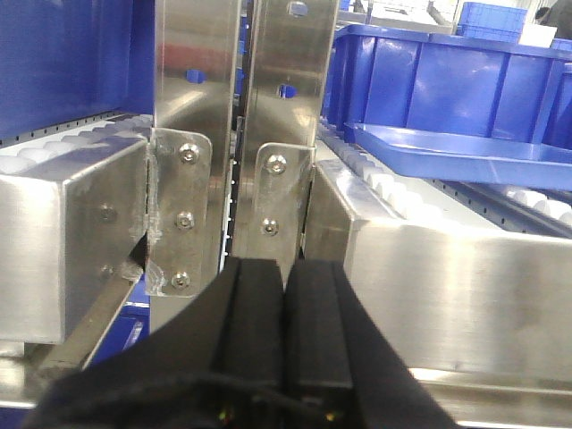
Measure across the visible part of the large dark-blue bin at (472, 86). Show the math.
Actual span ≈ 23.3 cm
Edge pixels: (415, 79), (554, 98)
Span in pixels = √((554 - 415)² + (98 - 79)²) = 140 px
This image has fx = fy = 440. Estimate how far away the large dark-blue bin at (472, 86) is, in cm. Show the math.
Depth = focal length · actual span / span in pixels = 440 · 23.3 / 140 = 73.2 cm
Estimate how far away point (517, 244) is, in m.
0.19
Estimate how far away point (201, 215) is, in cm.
29.8
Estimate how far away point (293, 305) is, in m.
0.09
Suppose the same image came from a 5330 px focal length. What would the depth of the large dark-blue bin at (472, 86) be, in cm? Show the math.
Depth = focal length · actual span / span in pixels = 5330 · 23.3 / 140 = 887.1 cm
